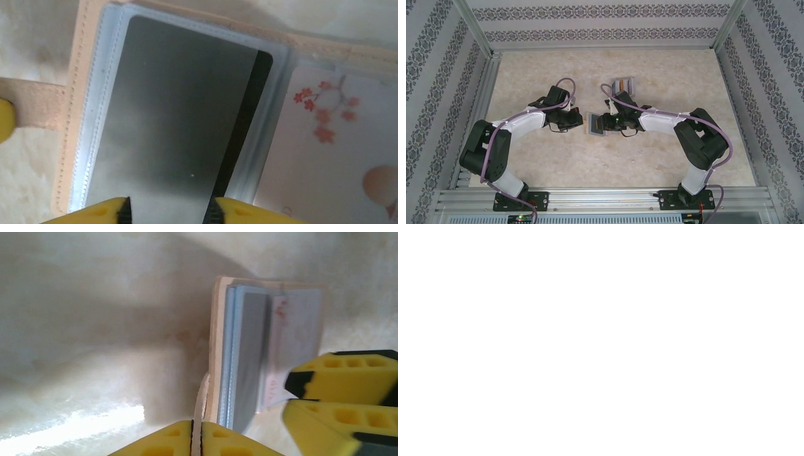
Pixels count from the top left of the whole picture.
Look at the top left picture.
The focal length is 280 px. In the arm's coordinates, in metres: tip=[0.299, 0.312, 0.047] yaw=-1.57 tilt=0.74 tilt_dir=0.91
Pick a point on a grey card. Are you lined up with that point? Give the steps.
Grey card: pixel (170, 131)
Where the gripper would land if lowered straight down: (200, 194)
Error right in the image ≈ -0.009 m
Error up in the image ≈ 0.025 m
Image right, in the arm's axes = (cos(yaw), sin(yaw)) = (cos(-1.57), sin(-1.57)) = (0.001, -1.000)
Image up, in the arm's axes = (-sin(yaw), cos(yaw)) = (1.000, 0.001)
Move = error right × image right + error up × image up = -0.009 × (0.001, -1.000) + 0.025 × (1.000, 0.001) = (0.025, 0.009) m
Target = tip + move = (0.299, 0.312) + (0.025, 0.009) = (0.324, 0.321) m
Distance to move = √(0.025² + 0.009²) = 0.027 m
Lined up (within 0.02 m)? 0.027 ≥ 0.02, so no
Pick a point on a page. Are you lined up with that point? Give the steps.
Page: pixel (326, 145)
Where the gripper would land if lowered straight down: (200, 194)
Error right in the image ≈ 0.042 m
Error up in the image ≈ 0.022 m
Image right, in the arm's axes = (cos(yaw), sin(yaw)) = (cos(-1.57), sin(-1.57)) = (0.001, -1.000)
Image up, in the arm's axes = (-sin(yaw), cos(yaw)) = (1.000, 0.001)
Move = error right × image right + error up × image up = 0.042 × (0.001, -1.000) + 0.022 × (1.000, 0.001) = (0.022, -0.042) m
Target = tip + move = (0.299, 0.312) + (0.022, -0.042) = (0.321, 0.270) m
Distance to move = √(0.022² + (-0.042)²) = 0.047 m
Lined up (within 0.02 m)? 0.047 ≥ 0.02, so no
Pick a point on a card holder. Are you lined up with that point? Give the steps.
Card holder: pixel (75, 88)
Where the gripper would land if lowered straight down: (200, 194)
Error right in the image ≈ -0.045 m
Error up in the image ≈ 0.042 m
Image right, in the arm's axes = (cos(yaw), sin(yaw)) = (cos(-1.57), sin(-1.57)) = (0.001, -1.000)
Image up, in the arm's axes = (-sin(yaw), cos(yaw)) = (1.000, 0.001)
Move = error right × image right + error up × image up = -0.045 × (0.001, -1.000) + 0.042 × (1.000, 0.001) = (0.042, 0.045) m
Target = tip + move = (0.299, 0.312) + (0.042, 0.045) = (0.341, 0.357) m
Distance to move = √(0.042² + 0.045²) = 0.062 m
Lined up (within 0.02 m)? 0.062 ≥ 0.02, so no
